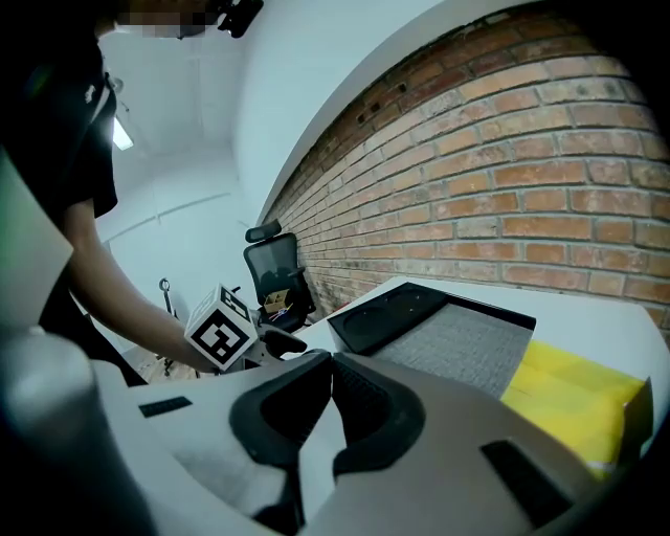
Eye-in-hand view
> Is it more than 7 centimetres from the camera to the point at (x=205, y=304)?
yes
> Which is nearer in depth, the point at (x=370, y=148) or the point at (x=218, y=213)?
the point at (x=370, y=148)
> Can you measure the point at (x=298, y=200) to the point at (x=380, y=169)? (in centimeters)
72.6 centimetres
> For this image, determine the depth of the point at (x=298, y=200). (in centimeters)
105.4 centimetres
